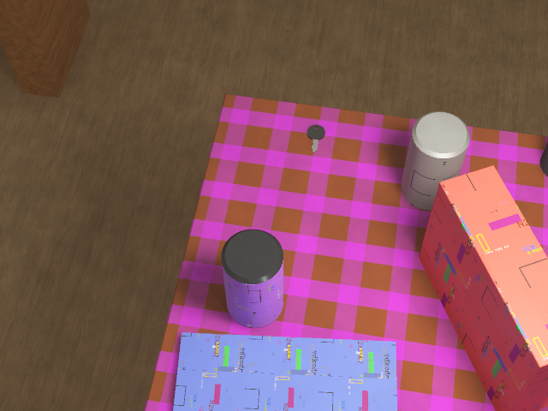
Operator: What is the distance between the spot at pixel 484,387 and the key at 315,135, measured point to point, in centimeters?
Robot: Roughly 38.6 cm
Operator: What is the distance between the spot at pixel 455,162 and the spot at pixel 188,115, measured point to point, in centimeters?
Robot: Roughly 139.3 cm
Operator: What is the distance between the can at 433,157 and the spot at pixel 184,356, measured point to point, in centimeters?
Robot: Roughly 35.9 cm
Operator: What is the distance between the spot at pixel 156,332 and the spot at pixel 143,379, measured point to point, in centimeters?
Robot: Roughly 11.3 cm
